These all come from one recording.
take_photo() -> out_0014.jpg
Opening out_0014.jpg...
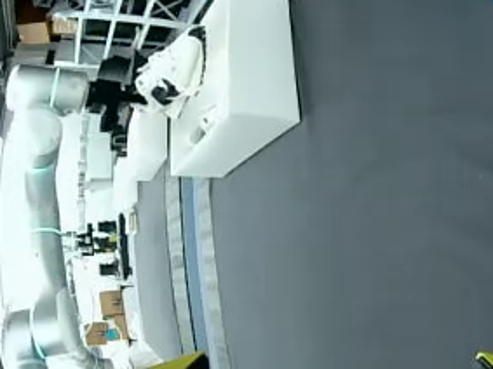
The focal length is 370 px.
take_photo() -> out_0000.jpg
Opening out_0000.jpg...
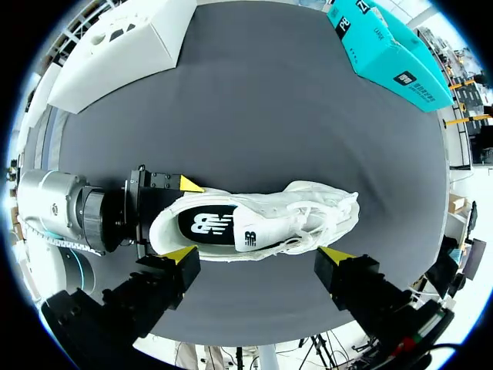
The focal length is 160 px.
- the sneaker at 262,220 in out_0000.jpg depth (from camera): 15.3 cm
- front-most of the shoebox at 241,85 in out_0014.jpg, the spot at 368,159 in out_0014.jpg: the spot at 368,159 in out_0014.jpg
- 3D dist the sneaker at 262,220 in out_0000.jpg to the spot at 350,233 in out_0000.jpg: 22.6 cm
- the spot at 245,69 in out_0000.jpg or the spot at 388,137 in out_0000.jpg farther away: the spot at 388,137 in out_0000.jpg
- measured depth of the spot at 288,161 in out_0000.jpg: 25.4 cm
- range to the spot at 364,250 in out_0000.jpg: 28.4 cm
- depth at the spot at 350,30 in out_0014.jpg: 53.1 cm
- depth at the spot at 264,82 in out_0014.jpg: 62.6 cm
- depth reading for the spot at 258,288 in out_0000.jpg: 26.5 cm
